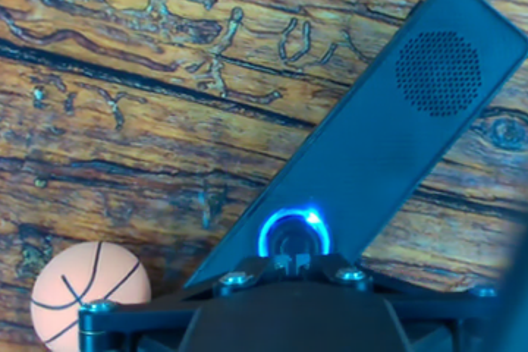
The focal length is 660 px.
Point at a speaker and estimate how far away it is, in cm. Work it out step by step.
Pixel: (355, 170)
Edges: (317, 127), (405, 200)
Apparent size = sqrt((405 - 317)^2 + (200 - 127)^2) = 114 px
Physical size: about 5.8 cm
Depth = focal length * physical size / apparent size = 660 * 5.8 / 114 = 33.6 cm
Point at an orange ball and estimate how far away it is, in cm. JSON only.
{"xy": [94, 273], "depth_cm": 33.4}
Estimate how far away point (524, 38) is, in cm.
33.7
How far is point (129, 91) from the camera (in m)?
0.38
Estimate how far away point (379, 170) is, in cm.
33.8
